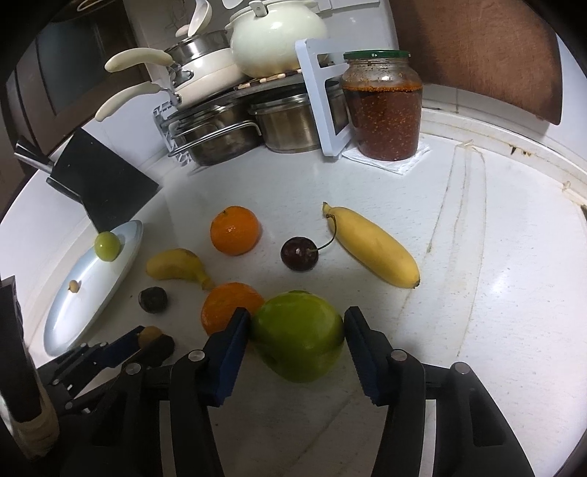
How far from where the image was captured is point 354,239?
16.0 centimetres

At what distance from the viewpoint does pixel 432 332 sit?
0.397 ft

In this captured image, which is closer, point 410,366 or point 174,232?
point 410,366

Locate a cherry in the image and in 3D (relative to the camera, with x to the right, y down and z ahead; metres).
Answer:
(299, 254), at (0.002, 0.002, 0.167)

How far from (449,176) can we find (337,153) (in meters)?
0.148

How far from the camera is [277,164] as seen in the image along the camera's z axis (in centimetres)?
32.9

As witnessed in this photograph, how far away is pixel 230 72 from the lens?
29.9cm

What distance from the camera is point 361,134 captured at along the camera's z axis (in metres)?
0.254

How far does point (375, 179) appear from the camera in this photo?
9.58 inches

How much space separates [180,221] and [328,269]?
0.233 meters

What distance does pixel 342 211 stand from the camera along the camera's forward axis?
175 mm

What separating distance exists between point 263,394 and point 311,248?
11.0 cm

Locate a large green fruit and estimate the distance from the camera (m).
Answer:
(299, 336), 0.098 m

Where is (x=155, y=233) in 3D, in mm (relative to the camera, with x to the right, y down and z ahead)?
(-216, -29, 296)

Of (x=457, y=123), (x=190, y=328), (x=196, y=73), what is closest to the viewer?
(x=190, y=328)

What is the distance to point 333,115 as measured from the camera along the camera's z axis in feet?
0.817

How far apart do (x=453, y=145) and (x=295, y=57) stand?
271mm

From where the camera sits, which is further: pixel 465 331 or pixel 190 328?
pixel 190 328

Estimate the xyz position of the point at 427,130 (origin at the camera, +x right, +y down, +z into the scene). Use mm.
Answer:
(224, -210, 300)

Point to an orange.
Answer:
[229,306]
